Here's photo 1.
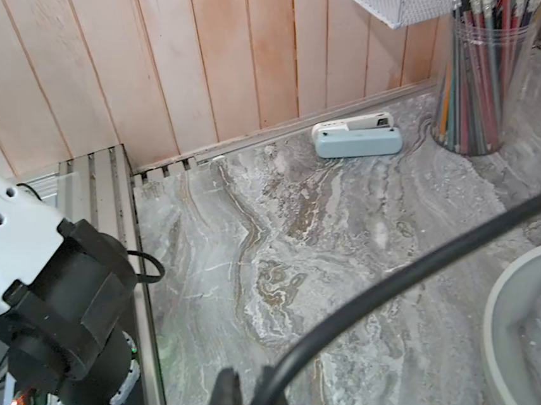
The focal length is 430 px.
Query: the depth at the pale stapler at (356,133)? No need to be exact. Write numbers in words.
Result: Fifty-two centimetres.
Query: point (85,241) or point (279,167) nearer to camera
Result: Point (85,241).
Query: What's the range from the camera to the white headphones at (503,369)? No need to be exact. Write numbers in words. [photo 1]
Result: Thirty-one centimetres.
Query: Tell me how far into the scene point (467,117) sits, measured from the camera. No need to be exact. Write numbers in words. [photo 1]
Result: Forty-nine centimetres.
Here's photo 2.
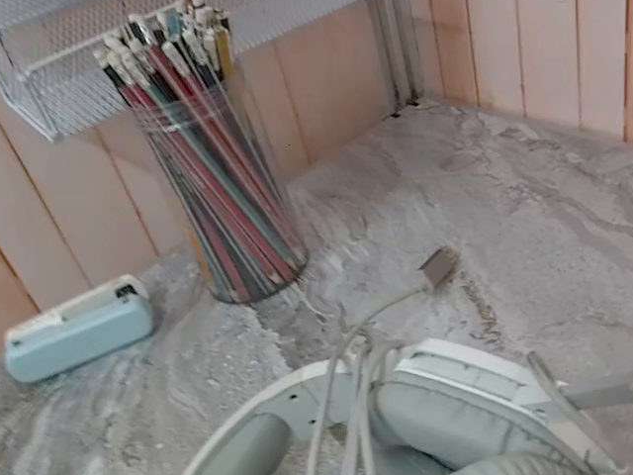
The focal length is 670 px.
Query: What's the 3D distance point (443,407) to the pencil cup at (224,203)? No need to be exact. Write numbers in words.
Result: Twenty-eight centimetres.
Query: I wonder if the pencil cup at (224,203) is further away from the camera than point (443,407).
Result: Yes.
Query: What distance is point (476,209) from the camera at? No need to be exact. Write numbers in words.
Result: Fifty-three centimetres.
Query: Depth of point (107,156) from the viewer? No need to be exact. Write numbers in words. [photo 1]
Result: Fifty-eight centimetres.
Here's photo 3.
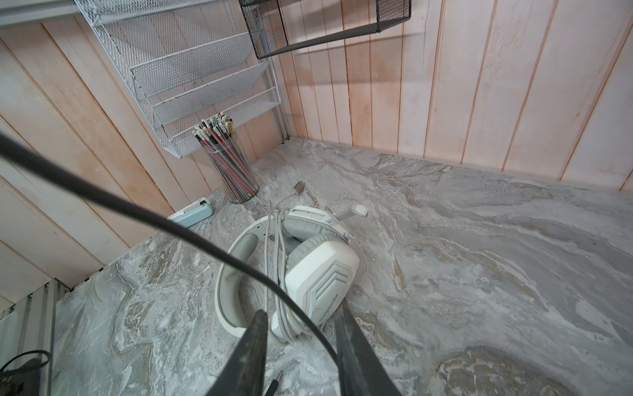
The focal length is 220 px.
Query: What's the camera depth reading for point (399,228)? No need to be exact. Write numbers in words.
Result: Thirty-seven centimetres.
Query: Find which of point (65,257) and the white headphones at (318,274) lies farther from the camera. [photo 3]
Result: Point (65,257).
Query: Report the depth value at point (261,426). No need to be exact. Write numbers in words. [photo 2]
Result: Thirty-three centimetres.
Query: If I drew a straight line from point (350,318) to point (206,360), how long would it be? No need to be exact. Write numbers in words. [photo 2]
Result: Ten centimetres.
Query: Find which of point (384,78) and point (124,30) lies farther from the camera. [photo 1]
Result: Point (384,78).
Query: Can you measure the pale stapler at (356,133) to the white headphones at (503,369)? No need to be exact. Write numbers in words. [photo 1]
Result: Twenty-eight centimetres.
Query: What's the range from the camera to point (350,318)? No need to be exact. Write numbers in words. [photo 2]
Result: Forty-seven centimetres.
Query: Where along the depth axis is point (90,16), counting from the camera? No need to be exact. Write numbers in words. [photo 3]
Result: Forty-one centimetres.
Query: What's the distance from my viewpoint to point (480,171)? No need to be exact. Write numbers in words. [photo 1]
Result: Fifty centimetres.
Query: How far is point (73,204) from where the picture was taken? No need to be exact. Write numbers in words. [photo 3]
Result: Fifty centimetres.
